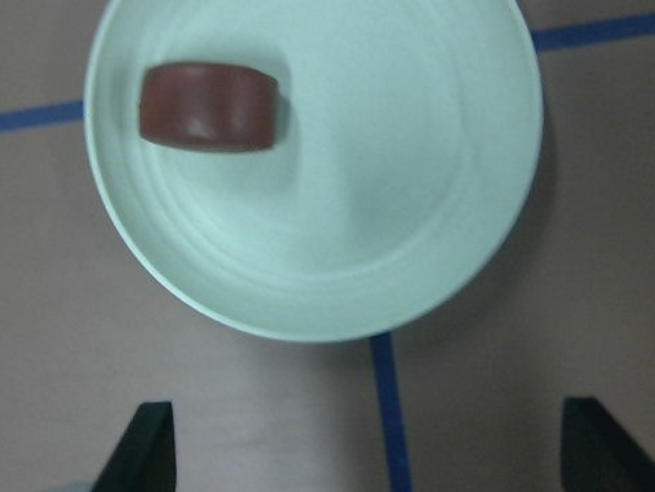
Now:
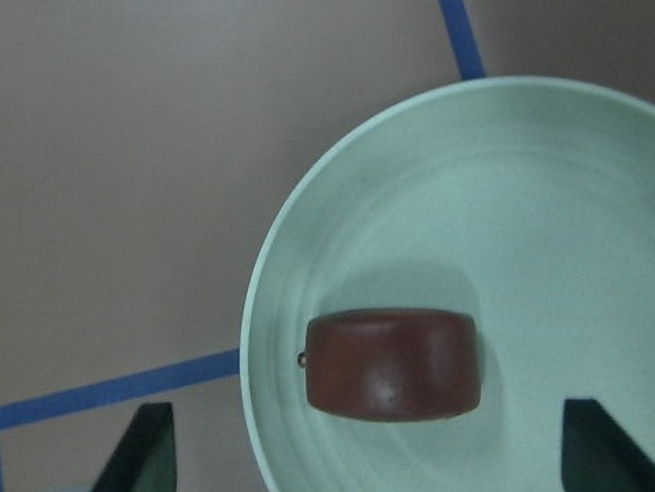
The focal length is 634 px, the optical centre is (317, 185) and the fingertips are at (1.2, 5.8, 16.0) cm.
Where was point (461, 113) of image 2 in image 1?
out of view
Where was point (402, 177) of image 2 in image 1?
out of view
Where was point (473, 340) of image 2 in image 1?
[274, 96]
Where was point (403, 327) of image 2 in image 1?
[213, 72]
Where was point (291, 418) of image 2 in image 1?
[129, 151]
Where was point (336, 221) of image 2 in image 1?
out of view
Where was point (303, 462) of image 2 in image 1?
[135, 184]
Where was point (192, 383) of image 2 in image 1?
[56, 122]
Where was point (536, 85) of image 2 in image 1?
out of view
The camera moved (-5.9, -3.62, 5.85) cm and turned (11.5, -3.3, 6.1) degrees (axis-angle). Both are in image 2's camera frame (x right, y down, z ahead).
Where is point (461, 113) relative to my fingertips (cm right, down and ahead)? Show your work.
Same point in image 1: out of view, so can't triangulate
Depth by eye ≈ 24.2 cm
Right of the camera = (x − centre x) × depth ÷ focal length = (461 − 317) × 24.2 ÷ 634 = 5.5 cm
Down from the camera = (y − centre y) × depth ÷ focal length = (113 − 185) × 24.2 ÷ 634 = -2.7 cm
From the fingertips = (right, down, depth) − fingertips = (5.5, -2.7, 24.2) − (1.2, 5.8, 16.0) = (4.3, -8.5, 8.2) cm
Would the fingertips close on that exact spot? no
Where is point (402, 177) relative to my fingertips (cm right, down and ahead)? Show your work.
Same point in image 1: out of view, so can't triangulate
Depth by eye ≈ 25.2 cm
Right of the camera = (x − centre x) × depth ÷ focal length = (402 − 317) × 25.2 ÷ 634 = 3.4 cm
Down from the camera = (y − centre y) × depth ÷ focal length = (177 − 185) × 25.2 ÷ 634 = -0.3 cm
From the fingertips = (right, down, depth) − fingertips = (3.4, -0.3, 25.2) − (1.2, 5.8, 16.0) = (2.2, -6.1, 9.2) cm
Would the fingertips close on that exact spot? no
